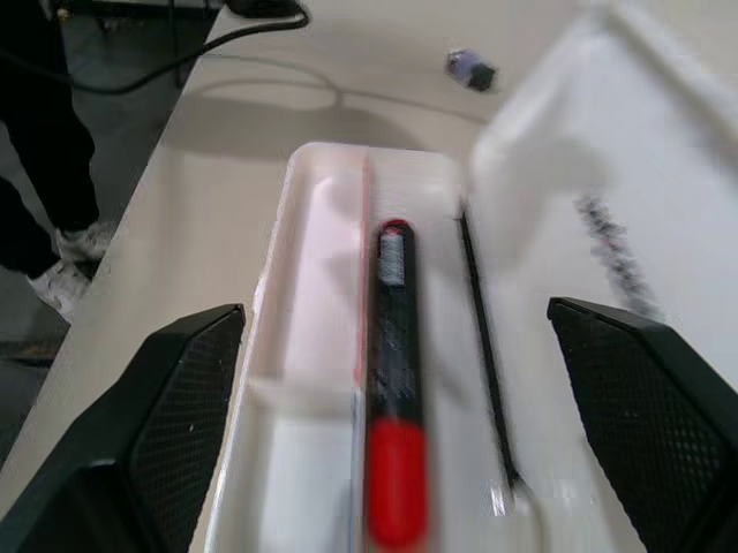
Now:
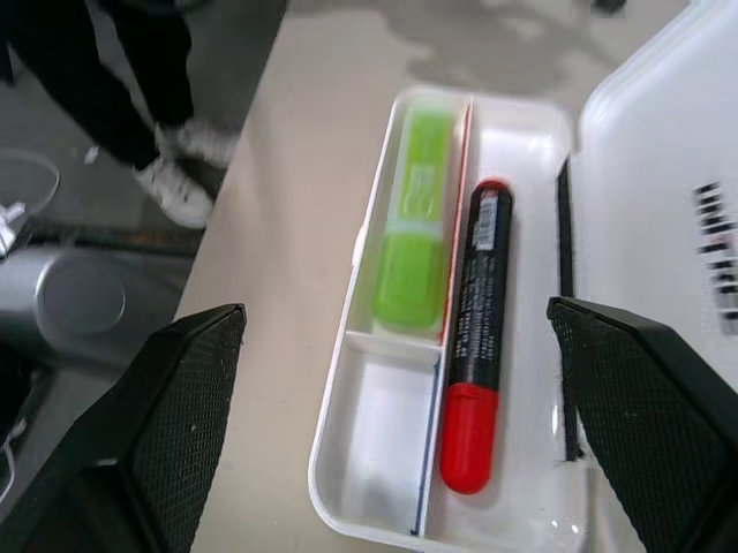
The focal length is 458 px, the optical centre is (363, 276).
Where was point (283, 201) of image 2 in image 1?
[176, 259]
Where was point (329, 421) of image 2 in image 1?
[232, 492]
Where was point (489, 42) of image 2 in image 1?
[378, 108]
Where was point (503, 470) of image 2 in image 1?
[442, 521]
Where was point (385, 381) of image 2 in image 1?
[297, 439]
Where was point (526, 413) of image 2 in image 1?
[458, 451]
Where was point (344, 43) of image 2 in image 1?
[239, 113]
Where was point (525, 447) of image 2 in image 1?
[462, 490]
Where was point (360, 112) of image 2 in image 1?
[257, 171]
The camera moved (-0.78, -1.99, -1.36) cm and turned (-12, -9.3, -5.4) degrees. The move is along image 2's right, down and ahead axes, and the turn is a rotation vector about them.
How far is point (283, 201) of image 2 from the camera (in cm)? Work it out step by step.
In image 1: (176, 259)
Lens distortion: small
With the camera's turn undone = (176, 259) rotated by (12, 9.3, 5.4) degrees = (260, 150)
Parallax in y = 150 - 201 = -51 px
Pixels from centre = 150 - 276 = -126 px
Depth = (focal length × move down - pixels from centre × move ahead) / parallax = (458 × (-1.99) - (-126) × (-1.36)) / (-51) = (-911.42 - 171.36) / (-51) = -1082.78 / (-51) = 21.2 cm
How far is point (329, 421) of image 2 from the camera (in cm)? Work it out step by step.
In image 1: (232, 492)
Lens distortion: small
With the camera's turn undone = (232, 492) rotated by (12, 9.3, 5.4) degrees = (302, 370)
Parallax in y = 370 - 421 = -51 px
Pixels from centre = 370 - 276 = 94 px
Depth = (focal length × move down - pixels from centre × move ahead) / parallax = (458 × (-1.99) - 94 × (-1.36)) / (-51) = (-911.42 - (-127.84)) / (-51) = -783.58 / (-51) = 15.4 cm
